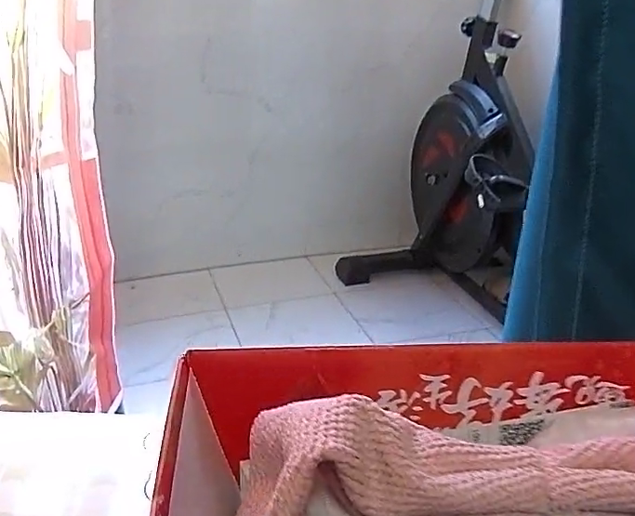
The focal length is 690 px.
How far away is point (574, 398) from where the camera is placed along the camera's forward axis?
0.331 m

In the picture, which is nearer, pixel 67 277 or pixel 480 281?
pixel 67 277

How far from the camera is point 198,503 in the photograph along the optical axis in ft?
0.855

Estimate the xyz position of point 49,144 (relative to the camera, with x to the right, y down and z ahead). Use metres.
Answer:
(-0.326, -0.144, 0.794)

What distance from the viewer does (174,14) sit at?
1781 millimetres

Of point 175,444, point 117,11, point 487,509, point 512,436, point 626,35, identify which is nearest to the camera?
point 487,509

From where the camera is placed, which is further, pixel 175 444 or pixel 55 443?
pixel 55 443

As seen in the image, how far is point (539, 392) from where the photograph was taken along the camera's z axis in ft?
1.078

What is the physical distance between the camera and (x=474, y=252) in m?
1.703

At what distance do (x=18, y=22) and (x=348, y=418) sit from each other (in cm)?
64.3

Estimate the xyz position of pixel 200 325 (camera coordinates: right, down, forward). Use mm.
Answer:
(-294, 162, 1722)

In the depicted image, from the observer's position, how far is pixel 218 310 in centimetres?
179.0

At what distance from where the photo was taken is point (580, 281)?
0.476 meters

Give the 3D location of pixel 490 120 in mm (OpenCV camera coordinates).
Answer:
(391, -329, 1574)

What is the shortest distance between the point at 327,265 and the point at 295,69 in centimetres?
57.5

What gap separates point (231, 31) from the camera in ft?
6.014

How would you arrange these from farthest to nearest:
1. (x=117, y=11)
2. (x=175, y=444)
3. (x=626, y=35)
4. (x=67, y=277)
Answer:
(x=117, y=11) → (x=67, y=277) → (x=626, y=35) → (x=175, y=444)

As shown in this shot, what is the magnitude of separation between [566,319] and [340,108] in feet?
5.112

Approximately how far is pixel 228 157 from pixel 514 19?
0.854 metres

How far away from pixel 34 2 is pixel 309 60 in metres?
1.254

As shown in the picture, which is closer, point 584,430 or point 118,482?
point 584,430

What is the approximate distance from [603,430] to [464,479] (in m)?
0.092

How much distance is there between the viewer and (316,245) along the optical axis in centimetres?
209.6
